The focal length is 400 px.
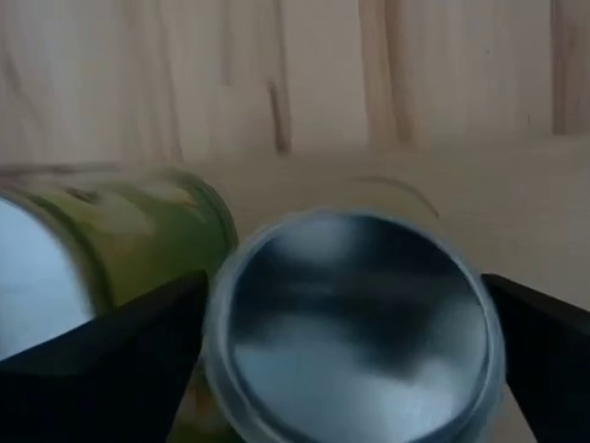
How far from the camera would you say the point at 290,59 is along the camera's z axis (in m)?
0.223

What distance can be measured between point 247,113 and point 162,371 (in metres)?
0.179

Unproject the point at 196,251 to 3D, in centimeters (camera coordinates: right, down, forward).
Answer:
(-3.9, 1.2, 15.9)

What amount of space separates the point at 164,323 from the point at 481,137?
187 millimetres

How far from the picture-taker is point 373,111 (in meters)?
0.216

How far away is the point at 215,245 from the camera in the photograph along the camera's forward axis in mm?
177

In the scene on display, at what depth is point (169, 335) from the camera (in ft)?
0.271

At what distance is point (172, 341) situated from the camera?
85 millimetres

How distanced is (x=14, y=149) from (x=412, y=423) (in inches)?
11.98

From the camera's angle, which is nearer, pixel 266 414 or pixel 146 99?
pixel 266 414

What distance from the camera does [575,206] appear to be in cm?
15.8

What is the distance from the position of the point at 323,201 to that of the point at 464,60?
0.347 feet

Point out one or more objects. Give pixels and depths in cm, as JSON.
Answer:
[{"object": "silver-topped olive can", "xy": [349, 326], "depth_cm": 8.6}]

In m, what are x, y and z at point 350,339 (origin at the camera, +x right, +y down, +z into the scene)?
(0.012, 0.026, 0.086)

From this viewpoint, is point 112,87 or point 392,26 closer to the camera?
point 392,26

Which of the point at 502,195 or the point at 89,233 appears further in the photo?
the point at 502,195

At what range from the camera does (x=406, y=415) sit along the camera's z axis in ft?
0.276

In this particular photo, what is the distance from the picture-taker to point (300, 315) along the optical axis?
88mm
